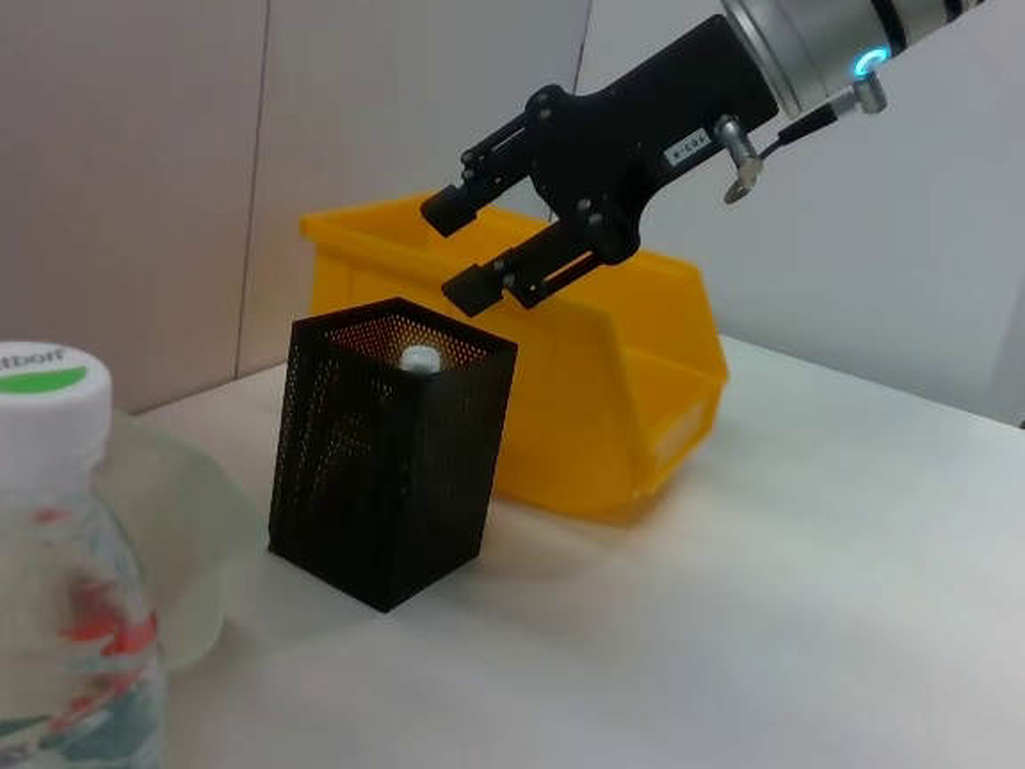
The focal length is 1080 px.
For the pen holder, the width is 3.8in.
Measured end to end, the pen holder is approximately 5.4in.
